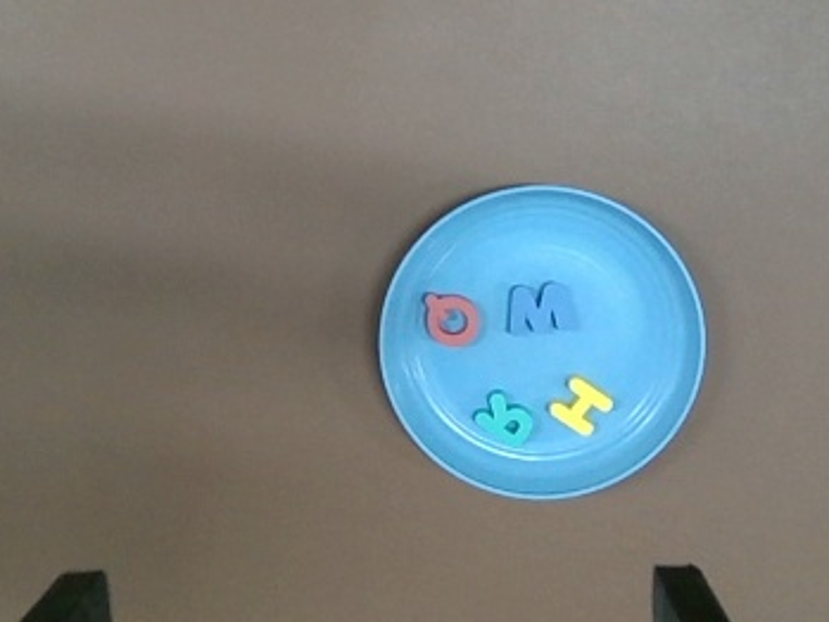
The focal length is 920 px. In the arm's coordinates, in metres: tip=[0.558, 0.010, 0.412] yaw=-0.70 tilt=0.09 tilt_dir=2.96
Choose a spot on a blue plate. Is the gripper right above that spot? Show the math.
Blue plate: at (542, 314)
Spot straight below the gripper: (474, 235)
Error right in the picture ≈ 0.043 m
Error up in the picture ≈ -0.049 m
Picture right, in the arm's axes = (cos(yaw), sin(yaw)) = (cos(-0.70), sin(-0.70)) = (0.765, -0.644)
Picture up, in the arm's axes = (-sin(yaw), cos(yaw)) = (0.644, 0.765)
Move = error right × picture right + error up × picture up = 0.043 × (0.765, -0.644) + (-0.049) × (0.644, 0.765) = (0.001, -0.065) m
Target = tip + move = (0.558, 0.010) + (0.001, -0.065) = (0.559, -0.055) m
Length of the move = √(0.001² + (-0.065)²) = 0.065 m
Lined up (within 0.02 m)? 0.065 ≥ 0.02, so no
